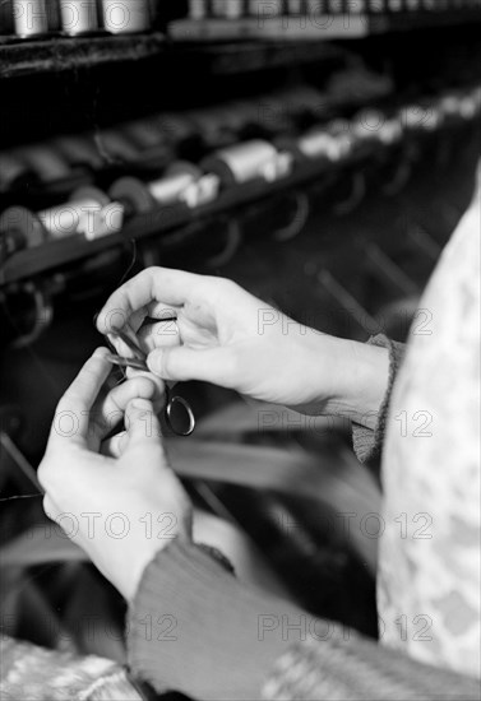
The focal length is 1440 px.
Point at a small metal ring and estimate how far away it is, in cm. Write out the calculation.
Location: (188, 411)
Edge pixels: (172, 397), (188, 435)
Apparent size = √((188 - 172)² + (435 - 397)²) = 41 px
Actual size ≈ 2.7 cm
Distance = focal length × actual size / apparent size = 1440 × 2.7 / 41 = 94.8 cm
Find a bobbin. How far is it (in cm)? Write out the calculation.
Location: (162, 189)
Edge pixels: (110, 196), (213, 184)
Apparent size = √((213 - 110)² + (196 - 184)²) = 104 px
Actual size ≈ 9.2 cm
Distance = focal length × actual size / apparent size = 1440 × 9.2 / 104 = 127.4 cm
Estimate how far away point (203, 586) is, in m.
0.818
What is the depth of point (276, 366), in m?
0.938
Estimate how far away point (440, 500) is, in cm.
80.2
